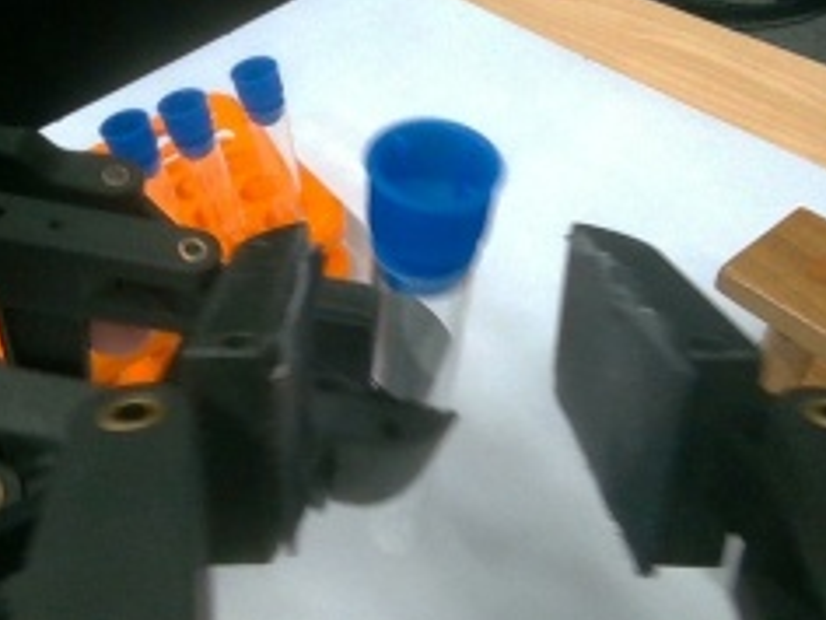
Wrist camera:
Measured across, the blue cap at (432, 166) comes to 1.4cm.
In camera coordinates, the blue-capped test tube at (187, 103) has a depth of 24.7cm.
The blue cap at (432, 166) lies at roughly 9.2cm from the camera.
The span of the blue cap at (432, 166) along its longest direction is 2.2cm.
